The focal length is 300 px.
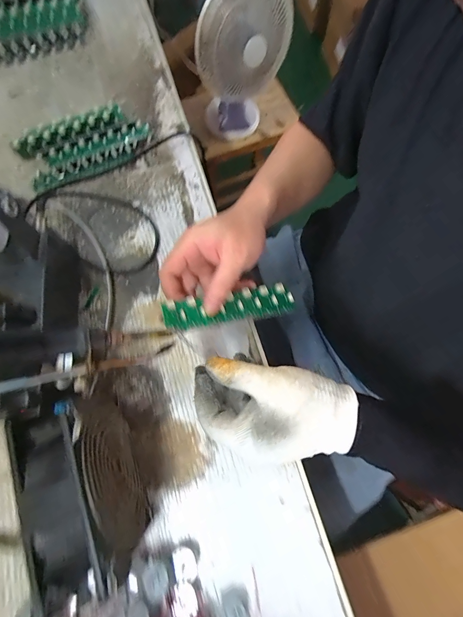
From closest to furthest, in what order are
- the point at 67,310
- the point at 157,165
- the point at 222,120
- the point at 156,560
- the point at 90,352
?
the point at 90,352, the point at 156,560, the point at 67,310, the point at 157,165, the point at 222,120

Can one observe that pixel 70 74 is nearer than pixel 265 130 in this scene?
Yes

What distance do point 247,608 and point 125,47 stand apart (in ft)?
2.332

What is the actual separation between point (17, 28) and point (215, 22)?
32.9 centimetres

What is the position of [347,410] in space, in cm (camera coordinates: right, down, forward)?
(8.9, 7.9, 23.1)

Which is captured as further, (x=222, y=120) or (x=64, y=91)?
(x=222, y=120)

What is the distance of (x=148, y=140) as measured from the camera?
1.301ft

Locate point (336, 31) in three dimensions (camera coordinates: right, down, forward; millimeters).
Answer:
(426, -1127, 1209)

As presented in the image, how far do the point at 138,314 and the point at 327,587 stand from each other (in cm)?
32.1

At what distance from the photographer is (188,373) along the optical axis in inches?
12.73

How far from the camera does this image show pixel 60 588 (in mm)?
176

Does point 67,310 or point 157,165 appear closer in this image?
point 67,310

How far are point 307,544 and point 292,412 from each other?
0.515 feet

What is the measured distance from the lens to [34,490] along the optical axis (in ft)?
0.607

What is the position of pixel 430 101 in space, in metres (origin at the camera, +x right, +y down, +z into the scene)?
(0.148, -0.154, 0.223)

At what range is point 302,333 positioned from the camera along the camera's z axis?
443 millimetres

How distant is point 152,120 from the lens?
42.1 centimetres

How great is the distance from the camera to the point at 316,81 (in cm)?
133.5

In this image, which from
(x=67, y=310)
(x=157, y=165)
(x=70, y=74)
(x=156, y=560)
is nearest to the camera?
(x=156, y=560)

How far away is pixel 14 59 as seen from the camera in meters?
0.443

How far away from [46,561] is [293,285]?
1.282 ft

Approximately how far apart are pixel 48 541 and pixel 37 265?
0.225m

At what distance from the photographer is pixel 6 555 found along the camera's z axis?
272mm
